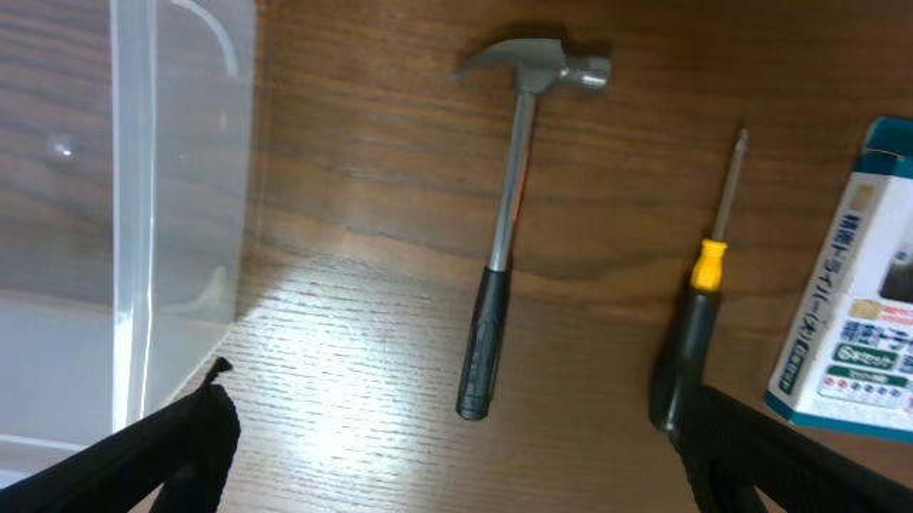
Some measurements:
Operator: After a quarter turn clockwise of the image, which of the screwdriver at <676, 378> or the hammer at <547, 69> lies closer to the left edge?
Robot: The screwdriver.
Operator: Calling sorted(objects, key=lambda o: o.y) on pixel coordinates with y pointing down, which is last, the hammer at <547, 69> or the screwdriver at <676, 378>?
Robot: The screwdriver.
